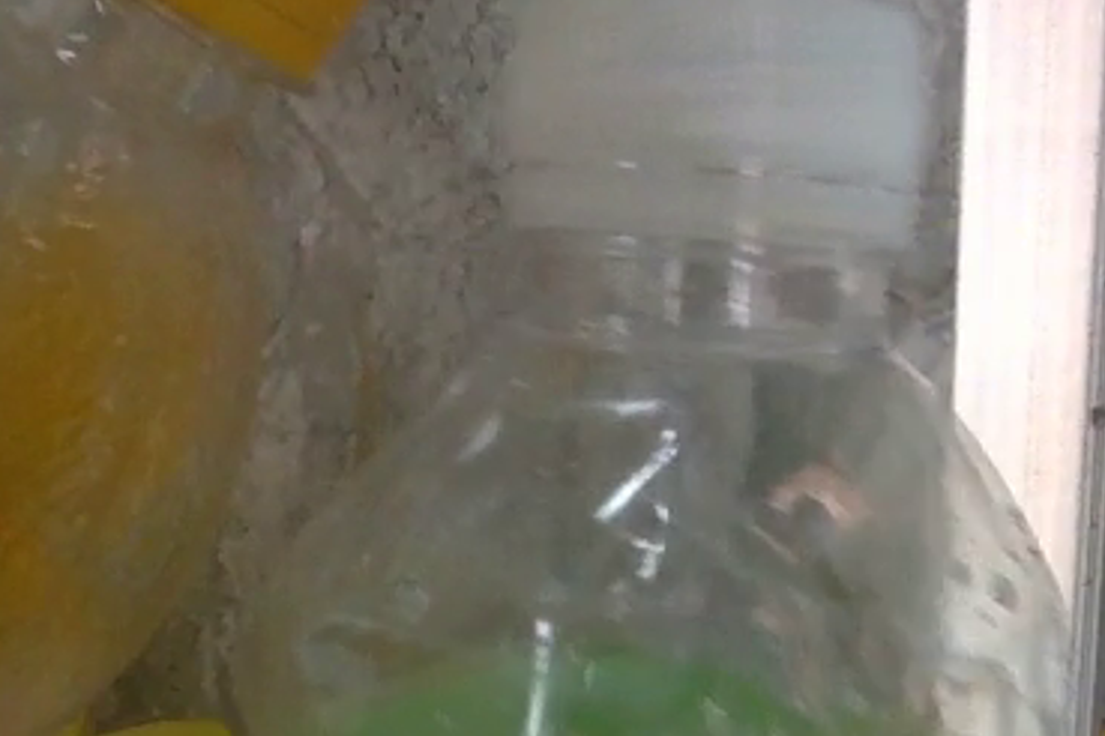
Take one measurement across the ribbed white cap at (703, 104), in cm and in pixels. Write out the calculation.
Real span ≈ 4.5 cm
Opposite edges: (505, 92), (927, 119)
Span in the image = sqrt((927 - 505)^2 + (119 - 92)^2) = 423 px
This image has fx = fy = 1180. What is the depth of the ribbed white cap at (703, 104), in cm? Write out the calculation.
Depth = focal length * real span / span in the image = 1180 * 4.5 / 423 = 12.6 cm
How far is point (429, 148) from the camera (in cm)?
12.8
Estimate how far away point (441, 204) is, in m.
0.128
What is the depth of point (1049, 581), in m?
0.131
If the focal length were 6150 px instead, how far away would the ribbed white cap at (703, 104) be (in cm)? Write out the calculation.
Depth = focal length * real span / span in the image = 6150 * 4.5 / 423 = 65.4 cm
